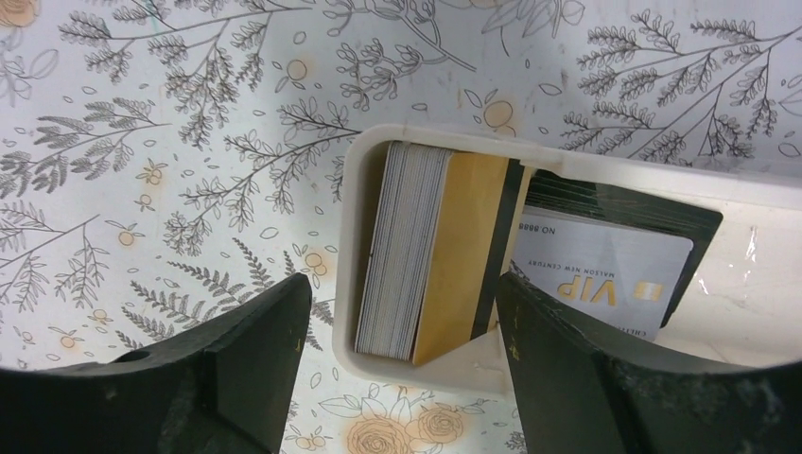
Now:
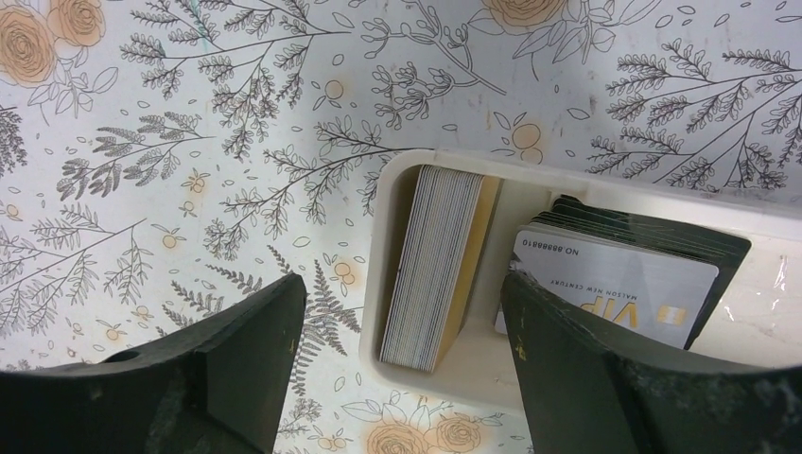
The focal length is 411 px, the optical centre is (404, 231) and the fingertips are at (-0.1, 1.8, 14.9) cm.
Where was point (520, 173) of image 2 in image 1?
[493, 146]
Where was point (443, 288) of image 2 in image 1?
[418, 272]
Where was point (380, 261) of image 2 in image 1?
[350, 249]
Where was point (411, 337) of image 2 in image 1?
[387, 325]
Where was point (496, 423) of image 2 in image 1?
[478, 411]
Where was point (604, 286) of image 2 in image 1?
[582, 264]
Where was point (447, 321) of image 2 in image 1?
[424, 305]
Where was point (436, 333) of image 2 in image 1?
[412, 319]
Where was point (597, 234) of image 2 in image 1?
[573, 211]
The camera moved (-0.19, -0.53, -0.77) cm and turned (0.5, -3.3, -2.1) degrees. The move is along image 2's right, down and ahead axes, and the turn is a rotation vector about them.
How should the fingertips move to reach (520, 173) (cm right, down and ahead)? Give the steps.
Same point in image 1: (493, 146)
Lens distortion: small
Corrected for the turn = (493, 146) rotated by (-0.5, 3.3, 2.1) degrees = (521, 152)
Shift in y = 152 - 173 = -21 px
Pixels from centre = 152 - 231 = -79 px
Depth = (focal length * move down - pixels from centre * move ahead) / shift = (411 * (-0.53) - (-79) * (-0.77)) / (-21) = (-217.83 - 60.83) / (-21) = -278.66 / (-21) = 13.3 cm
Right of the camera = (x - centre x) * depth / focal length = (520 - 404) * 13.3 / 411 = 3.8 cm
Down from the camera = (y - centre y) * depth / focal length = (173 - 231) * 13.3 / 411 = -1.9 cm
Offset = (right, down, depth) - fingertips = (3.8, -1.9, 13.3) - (-0.1, 1.8, 14.9) = (3.9, -3.7, -1.6) cm
Between the fingers? no
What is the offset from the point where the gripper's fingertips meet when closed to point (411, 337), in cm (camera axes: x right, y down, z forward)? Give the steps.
Same point in image 1: (387, 325)
Lens distortion: small
Corrected for the turn = (387, 325) rotated by (-0.5, 3.3, 2.1) degrees = (407, 328)
Shift in y = 328 - 337 = -9 px, too small to triangulate
Estimated depth ≈ 16.5 cm
Right of the camera = (x - centre x) * depth / focal length = (411 - 404) * 16.5 / 411 = 0.3 cm
Down from the camera = (y - centre y) * depth / focal length = (337 - 231) * 16.5 / 411 = 4.3 cm
Offset = (right, down, depth) - fingertips = (0.3, 4.3, 16.5) - (-0.1, 1.8, 14.9) = (0.4, 2.5, 1.6) cm
Between the fingers? no
